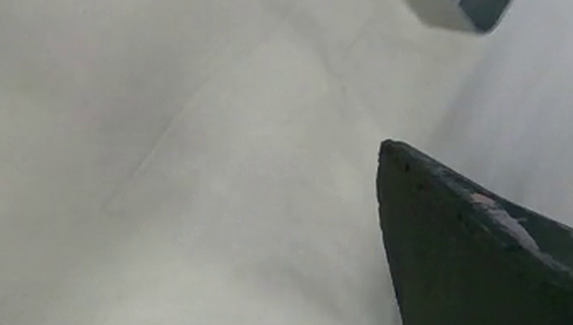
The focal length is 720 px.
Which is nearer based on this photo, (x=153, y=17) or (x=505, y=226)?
(x=505, y=226)

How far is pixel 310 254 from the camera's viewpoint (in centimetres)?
34.5

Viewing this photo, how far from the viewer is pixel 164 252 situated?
0.966 feet

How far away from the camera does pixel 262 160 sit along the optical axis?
312 mm

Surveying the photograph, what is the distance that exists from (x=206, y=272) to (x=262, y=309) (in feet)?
0.129

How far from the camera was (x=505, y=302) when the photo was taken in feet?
0.328

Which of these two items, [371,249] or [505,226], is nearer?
[505,226]

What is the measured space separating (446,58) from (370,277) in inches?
4.51

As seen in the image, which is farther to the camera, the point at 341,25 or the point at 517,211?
the point at 341,25

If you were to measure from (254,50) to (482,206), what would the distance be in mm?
192

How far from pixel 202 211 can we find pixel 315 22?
0.306ft

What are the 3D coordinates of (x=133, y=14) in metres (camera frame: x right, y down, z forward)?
(-0.056, -0.054, 0.255)

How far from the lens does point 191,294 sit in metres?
0.308

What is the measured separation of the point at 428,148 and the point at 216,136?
0.127m

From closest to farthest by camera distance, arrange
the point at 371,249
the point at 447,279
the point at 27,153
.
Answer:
the point at 447,279, the point at 27,153, the point at 371,249

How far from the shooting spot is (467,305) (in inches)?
4.40

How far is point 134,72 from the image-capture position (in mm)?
262

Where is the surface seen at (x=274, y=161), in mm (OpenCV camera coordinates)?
(-6, -1, 315)

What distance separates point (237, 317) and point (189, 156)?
8.3 centimetres

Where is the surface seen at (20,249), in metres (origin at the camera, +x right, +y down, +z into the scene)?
(-0.097, 0.032, 0.255)

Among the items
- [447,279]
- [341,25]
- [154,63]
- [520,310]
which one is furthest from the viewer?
[341,25]

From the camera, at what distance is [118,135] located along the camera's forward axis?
26.6cm

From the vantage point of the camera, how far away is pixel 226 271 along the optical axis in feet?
1.039
